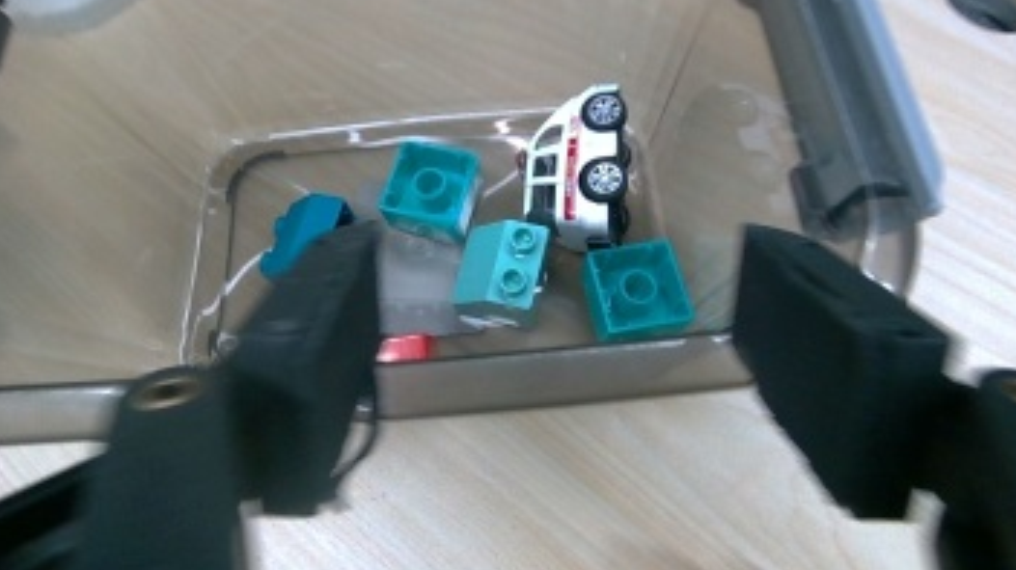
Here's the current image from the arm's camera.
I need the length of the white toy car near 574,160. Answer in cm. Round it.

6 centimetres

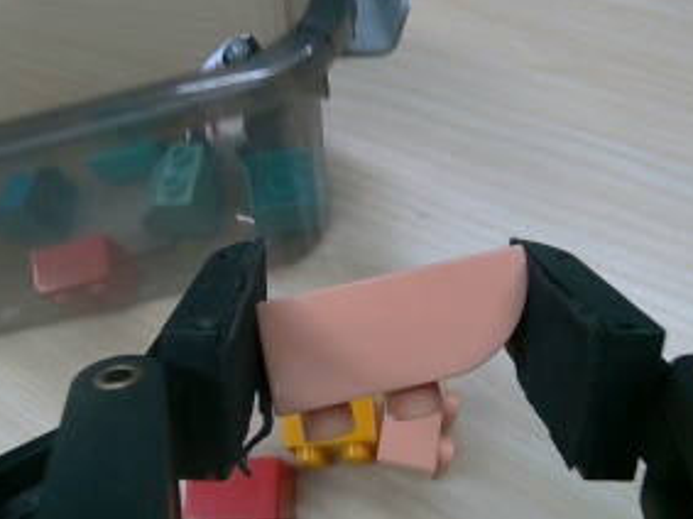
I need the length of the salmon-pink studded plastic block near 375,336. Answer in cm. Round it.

5 centimetres

